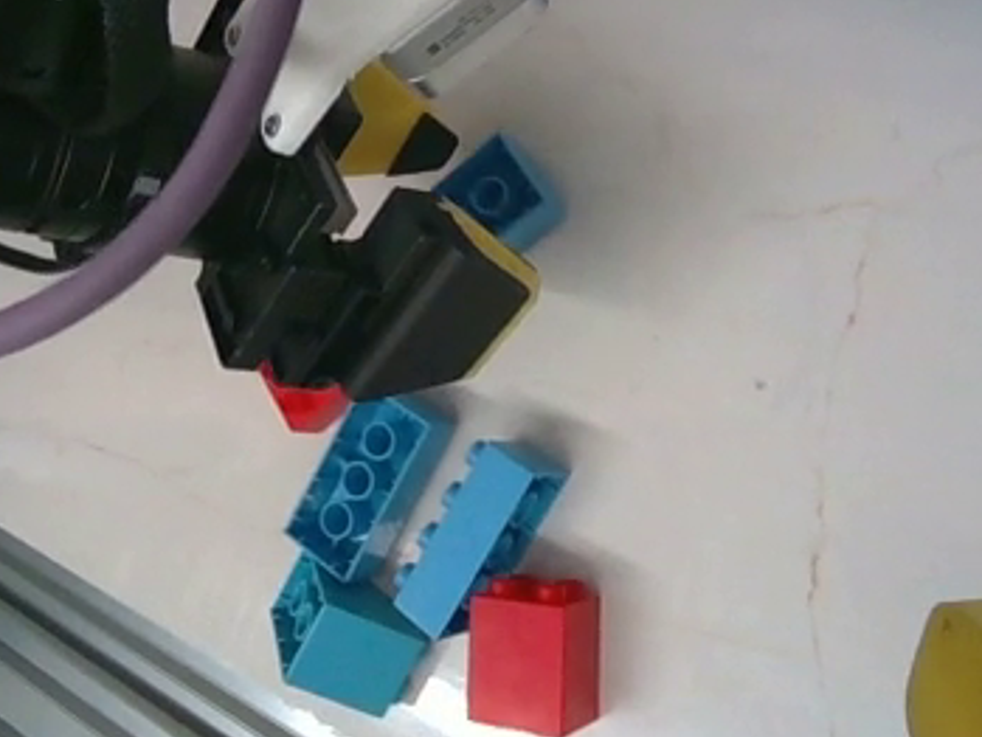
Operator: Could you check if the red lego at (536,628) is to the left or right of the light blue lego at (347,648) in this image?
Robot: Right
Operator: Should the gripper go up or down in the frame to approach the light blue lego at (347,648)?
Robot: Down
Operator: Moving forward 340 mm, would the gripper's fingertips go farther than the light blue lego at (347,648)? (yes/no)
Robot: Yes
